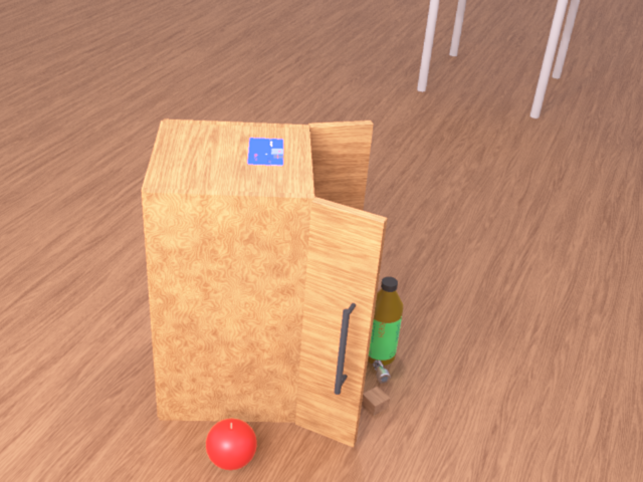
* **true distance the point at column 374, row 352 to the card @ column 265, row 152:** 0.48 m
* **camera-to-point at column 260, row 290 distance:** 1.19 m
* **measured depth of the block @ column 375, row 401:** 1.38 m
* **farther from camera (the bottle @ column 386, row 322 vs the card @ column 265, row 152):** The bottle
